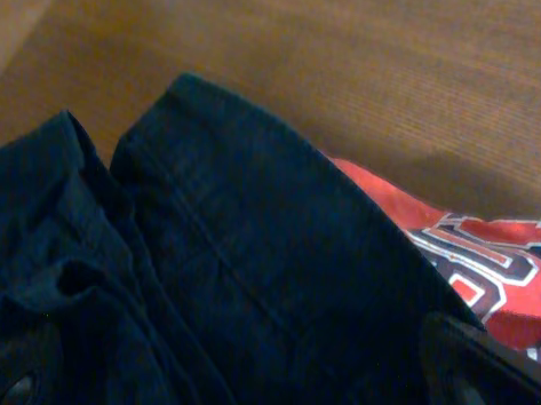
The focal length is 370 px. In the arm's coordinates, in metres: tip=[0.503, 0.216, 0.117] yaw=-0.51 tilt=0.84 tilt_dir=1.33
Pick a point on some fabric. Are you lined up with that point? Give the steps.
Fabric: pixel (525, 271)
Spot straight below the gripper: (304, 331)
Error right in the picture ≈ 0.088 m
Error up in the picture ≈ 0.019 m
Picture right, in the arm's axes = (cos(yaw), sin(yaw)) = (cos(-0.51), sin(-0.51)) = (0.873, -0.488)
Picture up, in the arm's axes = (-sin(yaw), cos(yaw)) = (0.488, 0.873)
Move = error right * picture right + error up * picture up = 0.088 * (0.873, -0.488) + 0.019 * (0.488, 0.873) = (0.086, -0.026) m
New position = tip + move = (0.503, 0.216) + (0.086, -0.026) = (0.589, 0.190) m
Length of the move = sqrt(0.086^2 + (-0.026)^2) = 0.090 m
Lined up (within 0.02 m)? 0.090 >= 0.02, so no
